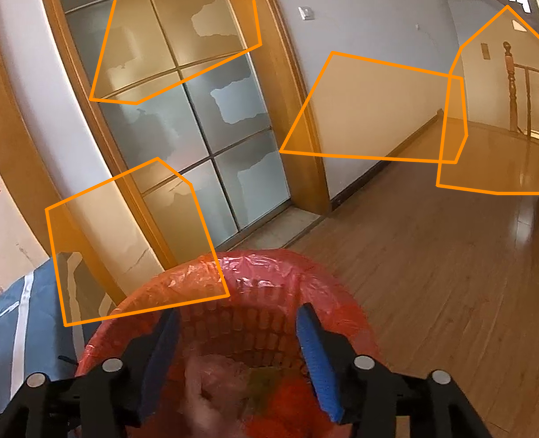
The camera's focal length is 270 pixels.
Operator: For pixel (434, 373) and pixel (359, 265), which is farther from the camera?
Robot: pixel (359, 265)
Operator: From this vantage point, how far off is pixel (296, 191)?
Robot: approx. 1.79 meters
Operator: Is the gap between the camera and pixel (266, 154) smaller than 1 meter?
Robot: no
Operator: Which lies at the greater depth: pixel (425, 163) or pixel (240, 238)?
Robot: pixel (425, 163)
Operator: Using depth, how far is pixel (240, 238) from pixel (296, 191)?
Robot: approx. 0.47 meters
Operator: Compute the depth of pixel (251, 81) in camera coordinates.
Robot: approx. 1.47 meters
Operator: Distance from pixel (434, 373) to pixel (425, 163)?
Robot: approx. 2.41 meters
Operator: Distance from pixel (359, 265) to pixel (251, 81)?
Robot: approx. 1.17 meters
